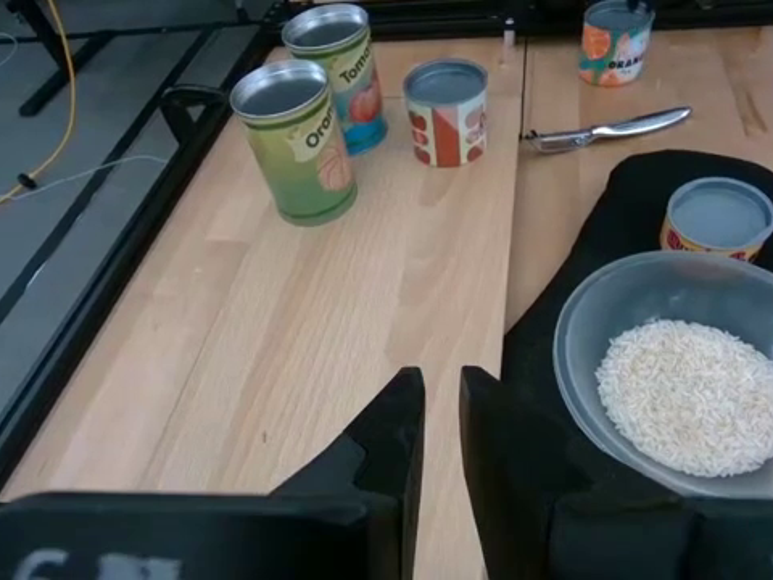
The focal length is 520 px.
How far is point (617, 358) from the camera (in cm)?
32.4
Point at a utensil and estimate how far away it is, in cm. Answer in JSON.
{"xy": [562, 142], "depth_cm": 47.4}
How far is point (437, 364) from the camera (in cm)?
31.8
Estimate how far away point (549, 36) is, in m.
0.611
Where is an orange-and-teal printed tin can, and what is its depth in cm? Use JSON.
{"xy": [615, 31], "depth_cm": 49.5}
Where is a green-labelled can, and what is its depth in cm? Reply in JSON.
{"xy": [282, 105], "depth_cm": 36.4}
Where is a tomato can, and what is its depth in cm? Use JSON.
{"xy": [443, 86], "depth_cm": 39.6}
